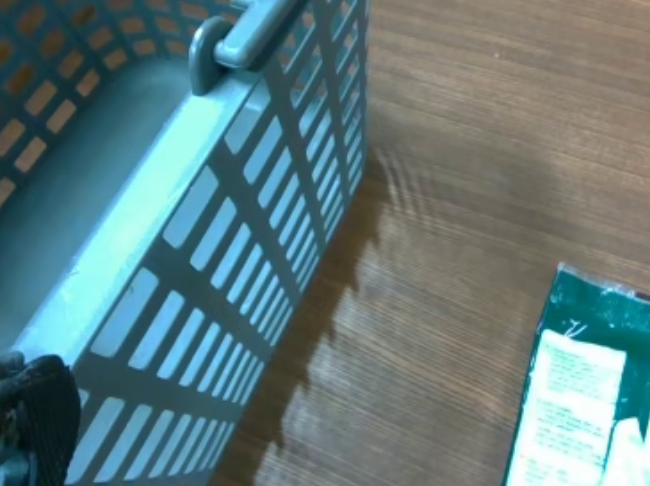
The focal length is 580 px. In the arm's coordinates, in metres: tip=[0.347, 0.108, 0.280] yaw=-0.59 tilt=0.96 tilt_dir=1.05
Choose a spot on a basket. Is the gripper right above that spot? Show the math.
Basket: pixel (84, 187)
Where the gripper would land: (422, 470)
Error right in the picture ≈ -0.239 m
Error up in the picture ≈ 0.181 m
Picture right, in the arm's axes = (cos(yaw), sin(yaw)) = (cos(-0.59), sin(-0.59)) = (0.831, -0.556)
Picture up, in the arm's axes = (-sin(yaw), cos(yaw)) = (0.556, 0.831)
Move = error right * picture right + error up * picture up = -0.239 * (0.831, -0.556) + 0.181 * (0.556, 0.831) = (-0.098, 0.283) m
Target = tip + move = (0.347, 0.108) + (-0.098, 0.283) = (0.249, 0.391) m
Distance to move = sqrt((-0.098)^2 + 0.283^2) = 0.299 m
Lined up (within 0.02 m)? 0.299 >= 0.02, so no
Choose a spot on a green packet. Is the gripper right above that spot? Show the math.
Green packet: pixel (618, 340)
Where the gripper would land: (422, 470)
Error right in the picture ≈ 0.126 m
Error up in the picture ≈ 0.074 m
Picture right, in the arm's axes = (cos(yaw), sin(yaw)) = (cos(-0.59), sin(-0.59)) = (0.831, -0.556)
Picture up, in the arm's axes = (-sin(yaw), cos(yaw)) = (0.556, 0.831)
Move = error right * picture right + error up * picture up = 0.126 * (0.831, -0.556) + 0.074 * (0.556, 0.831) = (0.146, -0.009) m
Target = tip + move = (0.347, 0.108) + (0.146, -0.009) = (0.493, 0.099) m
Distance to move = sqrt(0.146^2 + (-0.009)^2) = 0.146 m
Lined up (within 0.02 m)? 0.146 >= 0.02, so no
